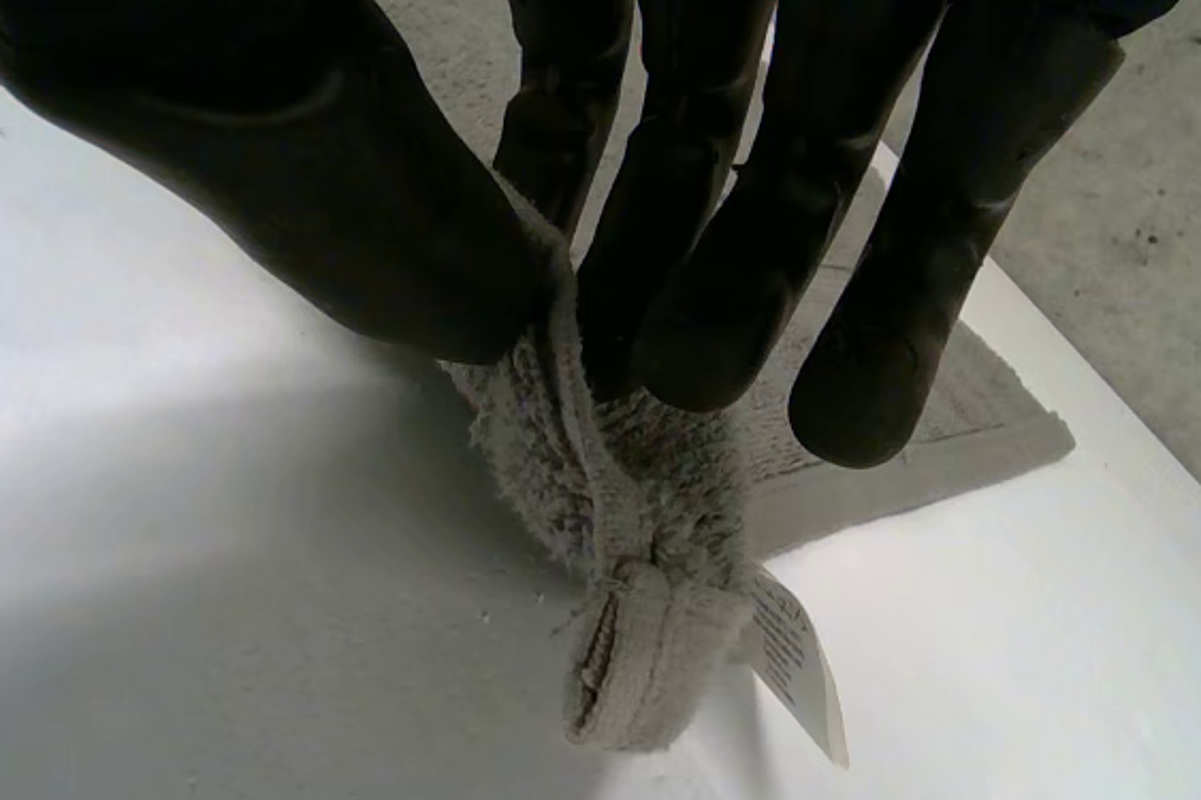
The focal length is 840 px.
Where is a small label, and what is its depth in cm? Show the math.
Position in the image: (798, 664)
Endpoints: (767, 685), (824, 656)
Span in pixels = sqrt((824 - 767)^2 + (685 - 656)^2) = 64 px
True span ≈ 1.3 cm
Distance = focal length * true span / span in pixels = 840 * 1.3 / 64 = 17.1 cm
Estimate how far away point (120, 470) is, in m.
0.13
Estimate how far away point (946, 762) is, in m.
0.20
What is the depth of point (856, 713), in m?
0.19
